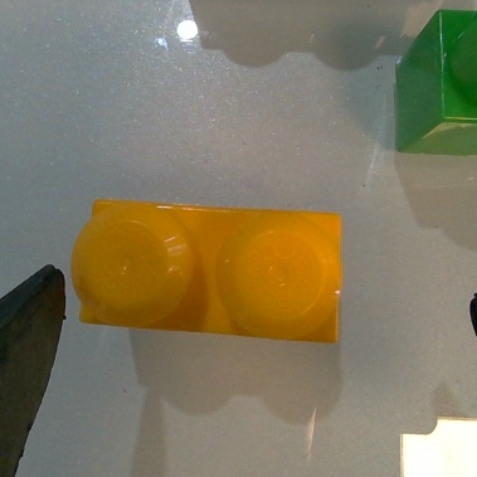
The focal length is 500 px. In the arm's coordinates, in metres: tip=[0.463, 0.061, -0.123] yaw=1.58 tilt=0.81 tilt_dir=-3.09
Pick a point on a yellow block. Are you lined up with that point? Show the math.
Yellow block: pixel (252, 272)
Spot straight below the gripper: (265, 287)
Error right in the image ≈ -0.003 m
Error up in the image ≈ 0.003 m
Image right, in the arm's axes = (cos(yaw), sin(yaw)) = (cos(1.58), sin(1.58)) = (-0.009, 1.000)
Image up, in the arm's axes = (-sin(yaw), cos(yaw)) = (-1.000, -0.009)
Move = error right × image right + error up × image up = -0.003 × (-0.009, 1.000) + 0.003 × (-1.000, -0.009) = (-0.003, -0.003) m
New position = tip + move = (0.463, 0.061) + (-0.003, -0.003) = (0.460, 0.058) m
Length of the move = √((-0.003)² + (-0.003)²) = 0.004 m
Lined up (within 0.02 m)? 0.004 < 0.02, so yes
